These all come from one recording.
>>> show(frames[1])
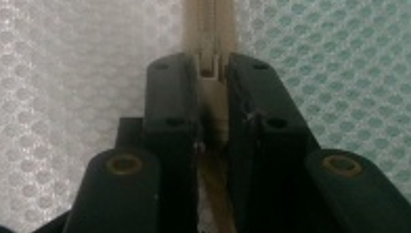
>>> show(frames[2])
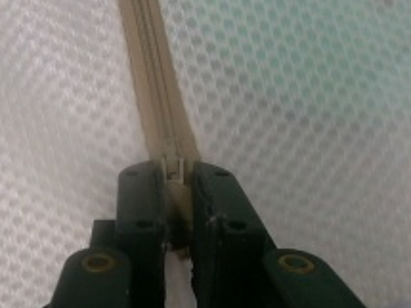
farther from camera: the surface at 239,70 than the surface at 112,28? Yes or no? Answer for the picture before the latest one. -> no
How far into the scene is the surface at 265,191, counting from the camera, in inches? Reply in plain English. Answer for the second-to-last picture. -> Roughly 3.1 inches.
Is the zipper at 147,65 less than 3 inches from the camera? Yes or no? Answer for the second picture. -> no
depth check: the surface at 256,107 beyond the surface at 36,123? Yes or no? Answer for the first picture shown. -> no
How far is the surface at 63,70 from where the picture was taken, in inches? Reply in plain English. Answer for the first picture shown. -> The surface at 63,70 sits about 4.7 inches away.
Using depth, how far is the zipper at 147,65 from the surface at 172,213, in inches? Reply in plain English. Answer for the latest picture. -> Just about 2.0 inches.
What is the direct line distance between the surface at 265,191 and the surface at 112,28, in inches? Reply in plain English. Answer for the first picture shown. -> I get 2.5 inches.
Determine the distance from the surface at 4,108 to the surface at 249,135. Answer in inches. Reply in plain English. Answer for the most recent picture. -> About 3.1 inches.
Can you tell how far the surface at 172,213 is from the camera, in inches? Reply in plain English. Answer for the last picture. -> About 3.9 inches.
